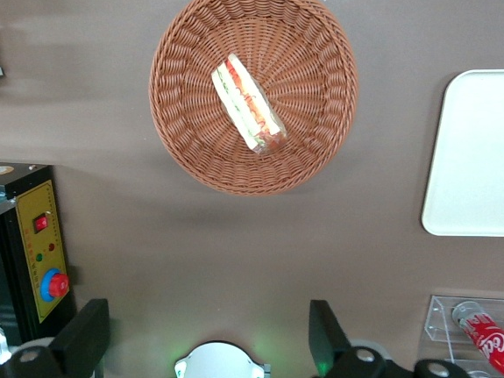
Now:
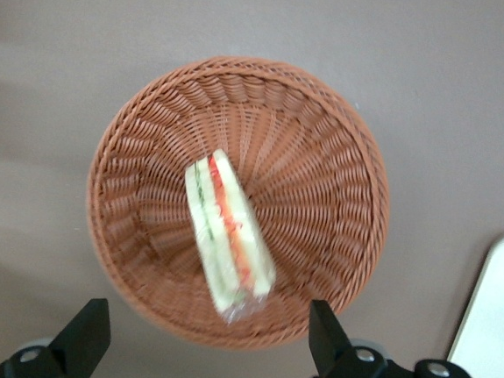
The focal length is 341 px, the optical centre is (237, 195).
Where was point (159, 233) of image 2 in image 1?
[202, 127]
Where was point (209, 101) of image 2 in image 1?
[218, 21]
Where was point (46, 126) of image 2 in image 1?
[110, 68]
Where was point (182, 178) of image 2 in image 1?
[210, 82]
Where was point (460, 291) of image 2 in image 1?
[429, 127]
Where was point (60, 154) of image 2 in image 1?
[124, 87]
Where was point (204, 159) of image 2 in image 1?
[222, 63]
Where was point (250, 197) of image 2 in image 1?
[260, 84]
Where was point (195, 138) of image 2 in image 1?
[213, 51]
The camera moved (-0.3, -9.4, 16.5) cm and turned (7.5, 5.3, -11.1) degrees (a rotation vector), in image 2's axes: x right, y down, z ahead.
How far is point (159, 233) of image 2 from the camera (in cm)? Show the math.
Same point in image 1: (202, 127)
Lens distortion: small
Without the rotation = (202, 127) rotated by (-7.5, -5.3, 11.1) degrees = (180, 163)
Shift in y = 163 - 233 = -70 px
Pixels from centre = 163 - 195 = -32 px
Depth = (focal length * move down - pixels from centre * move ahead) / shift = (341 * (-9.4) - (-32) * 16.5) / (-70) = (-3205.4 - (-528)) / (-70) = -2677.4 / (-70) = 38.2 cm
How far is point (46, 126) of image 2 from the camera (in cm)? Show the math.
Same point in image 1: (110, 68)
Lens distortion: small
Without the rotation = (110, 68) rotated by (-7.5, -5.3, 11.1) degrees = (102, 88)
Shift in x = 102 - 46 = 56 px
Pixels from centre = 102 - 237 = -135 px
Depth = (focal length * move right - pixels from centre * move ahead) / shift = (341 * (-0.3) - (-135) * 16.5) / 56 = (-102.3 - (-2227.5)) / 56 = 2125.2 / 56 = 37.9 cm
